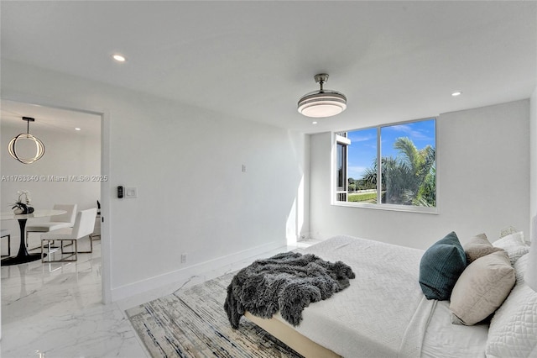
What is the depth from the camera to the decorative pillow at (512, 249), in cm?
185.3
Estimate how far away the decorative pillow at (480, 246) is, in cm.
172.8
